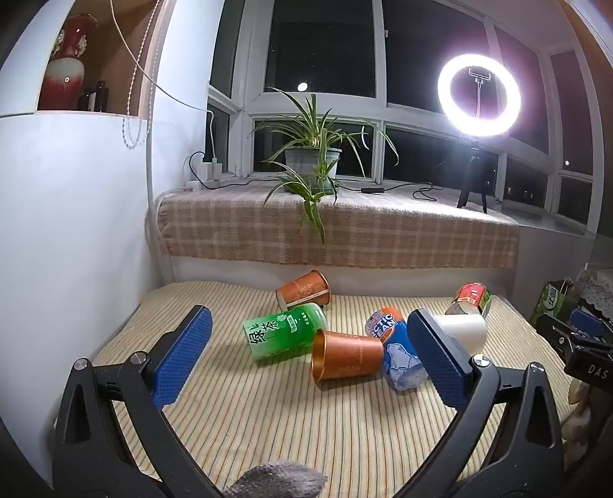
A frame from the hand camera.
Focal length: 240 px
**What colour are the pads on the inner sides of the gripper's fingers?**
The pads are blue.

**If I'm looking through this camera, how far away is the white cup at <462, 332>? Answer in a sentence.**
The estimated depth of the white cup at <462, 332> from the camera is 283 millimeters.

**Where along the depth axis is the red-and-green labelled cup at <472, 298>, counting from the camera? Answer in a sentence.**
The red-and-green labelled cup at <472, 298> lies at roughly 355 millimeters from the camera.

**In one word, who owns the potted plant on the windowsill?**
Unknown

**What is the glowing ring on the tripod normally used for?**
Lighting photos or videos

